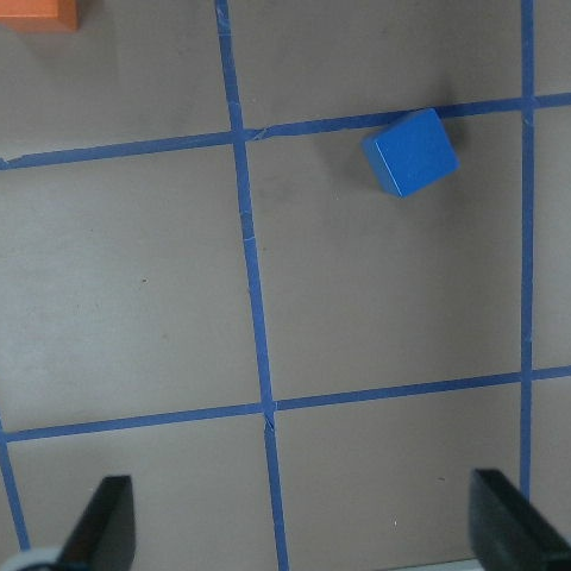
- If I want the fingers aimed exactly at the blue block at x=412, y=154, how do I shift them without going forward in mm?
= 99 to the right, then 129 up
